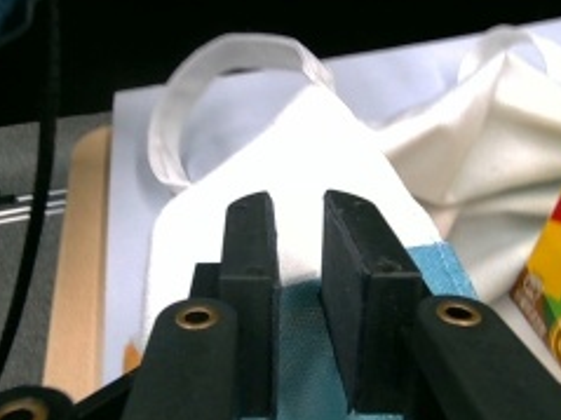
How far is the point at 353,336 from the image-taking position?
82 mm

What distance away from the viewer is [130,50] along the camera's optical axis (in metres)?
1.15

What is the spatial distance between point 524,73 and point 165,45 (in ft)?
3.41

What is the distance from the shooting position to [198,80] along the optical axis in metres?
0.27

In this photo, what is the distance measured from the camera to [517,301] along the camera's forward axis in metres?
0.23

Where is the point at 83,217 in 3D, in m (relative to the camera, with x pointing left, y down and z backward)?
(0.119, 0.004, -0.301)

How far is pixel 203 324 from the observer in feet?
0.23

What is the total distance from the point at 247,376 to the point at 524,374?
38 millimetres

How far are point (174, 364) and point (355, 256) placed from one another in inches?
1.35

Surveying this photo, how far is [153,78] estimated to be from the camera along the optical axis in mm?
1214

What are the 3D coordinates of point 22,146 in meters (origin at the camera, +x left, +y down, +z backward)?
(0.739, -0.182, -1.412)

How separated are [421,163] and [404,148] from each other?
12 mm

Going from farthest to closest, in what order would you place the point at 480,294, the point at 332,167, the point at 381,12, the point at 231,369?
the point at 381,12 > the point at 480,294 > the point at 332,167 > the point at 231,369

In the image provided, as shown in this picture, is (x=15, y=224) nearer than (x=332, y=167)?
No

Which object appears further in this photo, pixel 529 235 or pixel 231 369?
pixel 529 235

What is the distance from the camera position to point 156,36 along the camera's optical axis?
1.12 m

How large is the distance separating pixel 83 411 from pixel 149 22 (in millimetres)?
1153

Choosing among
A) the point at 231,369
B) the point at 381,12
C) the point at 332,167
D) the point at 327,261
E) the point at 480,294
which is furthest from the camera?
the point at 381,12

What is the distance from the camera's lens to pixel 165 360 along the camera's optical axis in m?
0.06

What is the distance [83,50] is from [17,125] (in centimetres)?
47.6

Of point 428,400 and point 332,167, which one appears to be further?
point 332,167

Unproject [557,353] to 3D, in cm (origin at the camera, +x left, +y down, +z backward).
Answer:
(-11.0, 5.7, -20.9)

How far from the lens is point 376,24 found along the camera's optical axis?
1.17 meters
